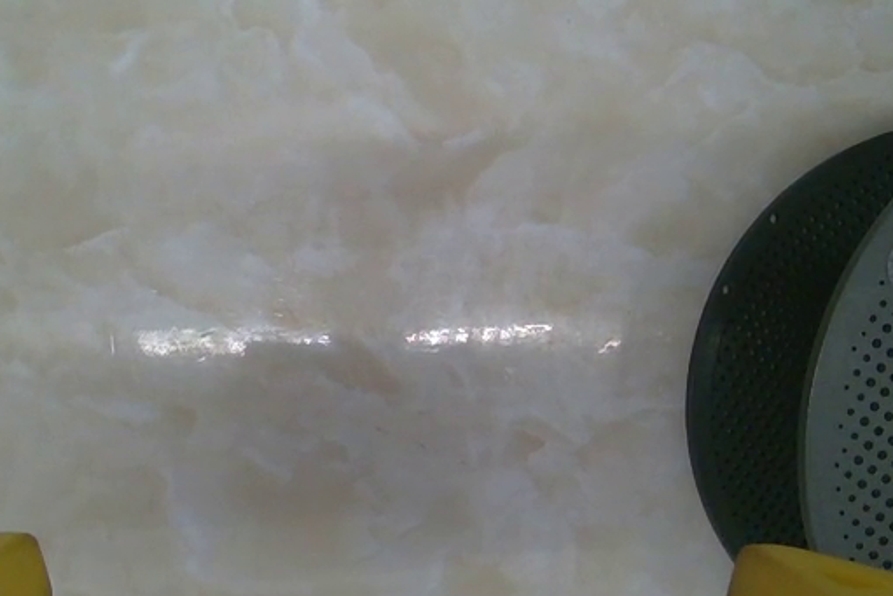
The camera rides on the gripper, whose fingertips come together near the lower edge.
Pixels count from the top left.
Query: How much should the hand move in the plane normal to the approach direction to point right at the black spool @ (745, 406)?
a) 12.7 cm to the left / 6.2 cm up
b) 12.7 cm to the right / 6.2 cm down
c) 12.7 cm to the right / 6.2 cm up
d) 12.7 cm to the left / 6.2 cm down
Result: b
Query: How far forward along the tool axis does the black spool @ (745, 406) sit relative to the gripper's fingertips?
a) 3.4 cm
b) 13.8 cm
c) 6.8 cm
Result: b
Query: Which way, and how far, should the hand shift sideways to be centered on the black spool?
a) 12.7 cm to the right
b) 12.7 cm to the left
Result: a
